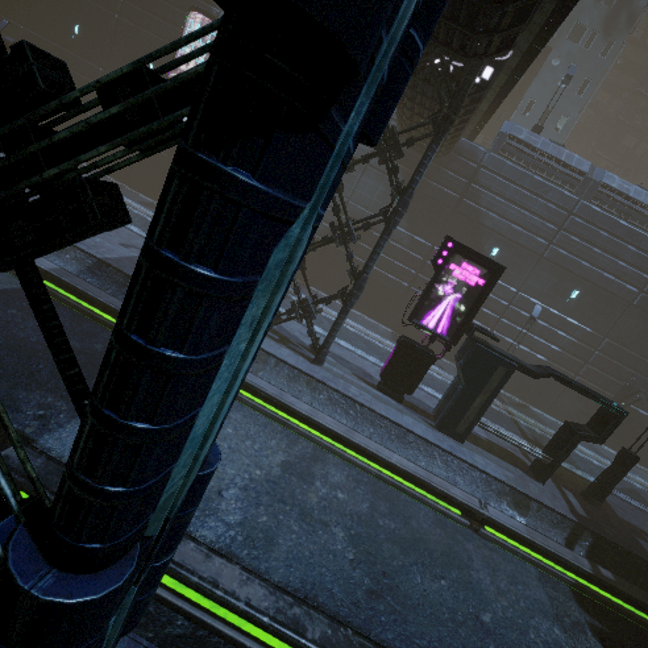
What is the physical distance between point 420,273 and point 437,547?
19.3 m

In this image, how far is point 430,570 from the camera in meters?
9.62

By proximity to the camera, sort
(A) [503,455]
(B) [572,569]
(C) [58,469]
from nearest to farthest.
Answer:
(C) [58,469], (B) [572,569], (A) [503,455]

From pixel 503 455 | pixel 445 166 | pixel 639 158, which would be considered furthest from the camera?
pixel 639 158

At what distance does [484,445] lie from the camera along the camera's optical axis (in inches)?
633

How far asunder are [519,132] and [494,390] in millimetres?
18234

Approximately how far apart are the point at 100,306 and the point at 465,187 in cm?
2148

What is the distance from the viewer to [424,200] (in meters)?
26.6

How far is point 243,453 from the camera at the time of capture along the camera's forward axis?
1036cm

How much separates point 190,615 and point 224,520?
218 cm

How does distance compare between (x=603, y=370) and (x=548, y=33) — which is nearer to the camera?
(x=548, y=33)

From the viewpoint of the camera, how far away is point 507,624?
918 centimetres

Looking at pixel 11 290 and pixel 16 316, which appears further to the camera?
pixel 11 290

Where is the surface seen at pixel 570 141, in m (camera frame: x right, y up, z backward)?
(32.53, 23.83, -57.81)

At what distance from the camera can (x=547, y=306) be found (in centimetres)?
2672

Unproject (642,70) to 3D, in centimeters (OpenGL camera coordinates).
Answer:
(4032, 3192, -5639)

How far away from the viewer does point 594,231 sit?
25180mm

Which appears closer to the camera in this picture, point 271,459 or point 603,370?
point 271,459

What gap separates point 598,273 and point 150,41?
3080 centimetres

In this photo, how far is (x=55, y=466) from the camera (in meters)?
6.55

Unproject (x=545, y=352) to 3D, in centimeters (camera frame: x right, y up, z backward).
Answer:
(1407, -186, -2681)

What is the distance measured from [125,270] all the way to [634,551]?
64.8 ft

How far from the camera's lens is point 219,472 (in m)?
9.33
